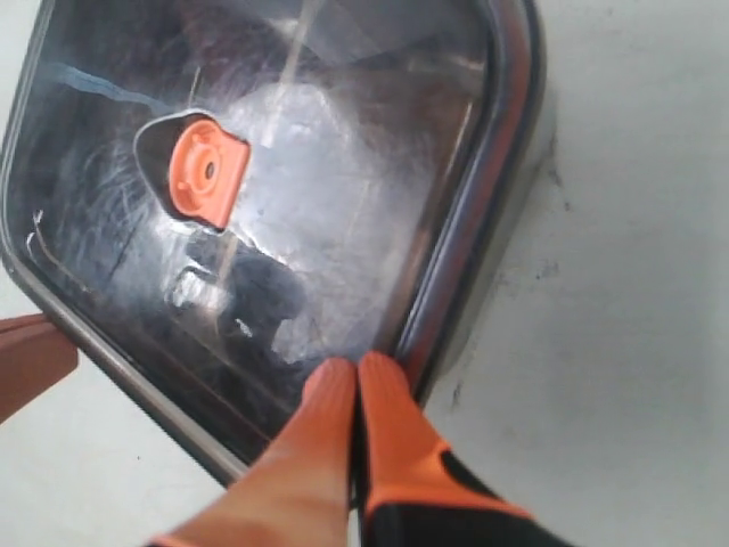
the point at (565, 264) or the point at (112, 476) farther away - The point at (112, 476)
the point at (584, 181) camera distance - 17.9cm
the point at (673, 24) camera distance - 16.7cm
